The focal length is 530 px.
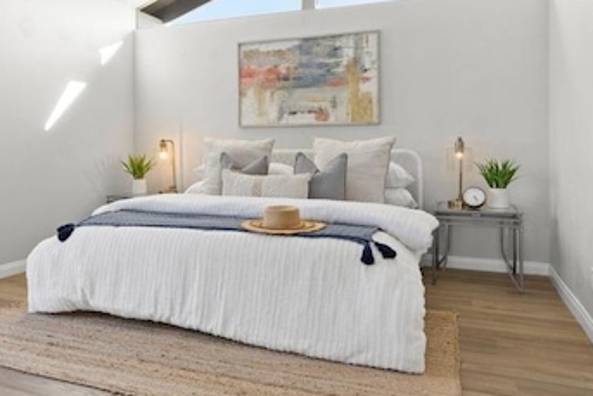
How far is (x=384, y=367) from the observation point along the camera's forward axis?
2.48 meters

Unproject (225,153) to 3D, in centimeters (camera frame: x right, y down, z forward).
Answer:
(-58, -37, 418)

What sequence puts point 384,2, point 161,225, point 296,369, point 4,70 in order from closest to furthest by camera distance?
point 296,369
point 161,225
point 4,70
point 384,2

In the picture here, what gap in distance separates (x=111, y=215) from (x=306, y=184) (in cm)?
132

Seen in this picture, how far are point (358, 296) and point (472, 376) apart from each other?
0.57 meters

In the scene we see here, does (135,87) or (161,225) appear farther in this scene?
(135,87)

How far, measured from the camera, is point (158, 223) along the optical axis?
2.95m

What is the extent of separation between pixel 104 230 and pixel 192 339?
80cm

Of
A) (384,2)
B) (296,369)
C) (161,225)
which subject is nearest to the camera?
(296,369)

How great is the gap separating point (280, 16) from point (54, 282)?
314 centimetres

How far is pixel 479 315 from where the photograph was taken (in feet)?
10.9

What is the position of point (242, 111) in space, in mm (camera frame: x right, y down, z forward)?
(-529, -835, 4977)

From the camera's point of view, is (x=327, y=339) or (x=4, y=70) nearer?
(x=327, y=339)

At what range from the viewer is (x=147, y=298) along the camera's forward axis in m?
2.83

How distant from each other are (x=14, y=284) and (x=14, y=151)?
1.04 meters

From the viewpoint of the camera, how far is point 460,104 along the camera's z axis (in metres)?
4.46

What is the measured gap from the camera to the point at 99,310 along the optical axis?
296cm

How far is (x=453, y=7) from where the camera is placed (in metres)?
4.41

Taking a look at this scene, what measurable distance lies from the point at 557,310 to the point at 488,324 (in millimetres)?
565

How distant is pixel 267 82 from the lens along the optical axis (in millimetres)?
4881

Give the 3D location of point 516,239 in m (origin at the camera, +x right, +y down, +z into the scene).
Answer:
(1.52, 0.27, 3.99)

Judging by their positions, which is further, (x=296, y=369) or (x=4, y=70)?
(x=4, y=70)

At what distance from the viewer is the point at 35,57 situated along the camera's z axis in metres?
4.07
